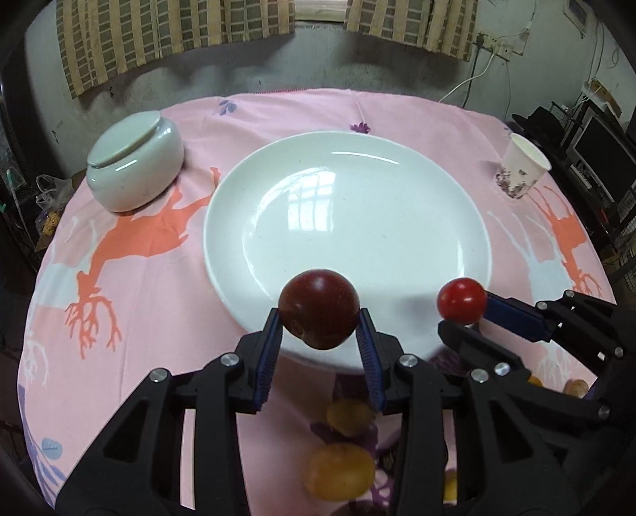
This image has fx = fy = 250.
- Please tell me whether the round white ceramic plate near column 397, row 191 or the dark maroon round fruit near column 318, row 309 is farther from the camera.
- the round white ceramic plate
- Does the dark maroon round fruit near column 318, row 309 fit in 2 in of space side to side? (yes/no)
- yes
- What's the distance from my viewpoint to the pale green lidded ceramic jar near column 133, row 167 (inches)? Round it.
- about 8 in
